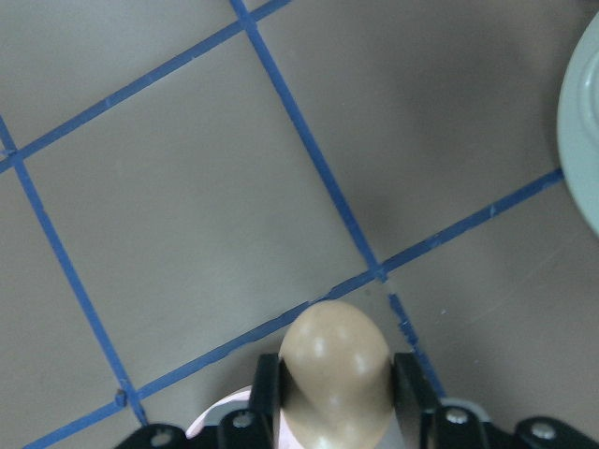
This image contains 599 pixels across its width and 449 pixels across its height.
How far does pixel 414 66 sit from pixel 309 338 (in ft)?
0.911

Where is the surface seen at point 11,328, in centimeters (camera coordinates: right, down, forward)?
(-26.1, 9.2, 38.8)

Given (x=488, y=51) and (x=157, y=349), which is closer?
(x=488, y=51)

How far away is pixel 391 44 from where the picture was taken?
35.9cm

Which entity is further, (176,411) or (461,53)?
(176,411)

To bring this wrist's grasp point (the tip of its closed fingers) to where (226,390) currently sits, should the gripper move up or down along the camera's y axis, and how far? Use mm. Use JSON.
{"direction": "down", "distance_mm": 84}

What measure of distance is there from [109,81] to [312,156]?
0.190 m

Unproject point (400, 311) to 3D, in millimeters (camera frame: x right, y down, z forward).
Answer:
(82, 72, 361)

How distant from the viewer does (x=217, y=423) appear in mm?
116

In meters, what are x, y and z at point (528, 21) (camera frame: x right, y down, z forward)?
(0.183, -0.165, 0.350)

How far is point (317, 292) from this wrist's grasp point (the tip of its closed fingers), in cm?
20.6

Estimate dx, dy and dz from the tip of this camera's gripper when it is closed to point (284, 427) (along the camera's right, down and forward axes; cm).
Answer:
(-2.0, 3.0, 2.7)

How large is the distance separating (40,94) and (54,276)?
0.162 m

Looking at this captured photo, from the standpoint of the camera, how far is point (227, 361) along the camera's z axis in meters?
0.373

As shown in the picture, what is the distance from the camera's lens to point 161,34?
14.79 inches

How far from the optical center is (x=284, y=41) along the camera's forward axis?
366 millimetres

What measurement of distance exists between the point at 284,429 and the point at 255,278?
0.619 feet

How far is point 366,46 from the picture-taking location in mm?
360

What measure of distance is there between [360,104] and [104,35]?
0.233 meters

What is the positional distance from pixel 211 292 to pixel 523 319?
0.851 ft

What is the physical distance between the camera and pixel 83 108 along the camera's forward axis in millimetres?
382

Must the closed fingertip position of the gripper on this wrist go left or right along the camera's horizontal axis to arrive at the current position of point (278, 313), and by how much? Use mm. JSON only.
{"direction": "left", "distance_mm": 33}

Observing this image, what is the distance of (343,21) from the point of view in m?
0.362

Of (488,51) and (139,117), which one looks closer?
(488,51)

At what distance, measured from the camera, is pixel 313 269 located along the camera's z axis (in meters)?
0.367
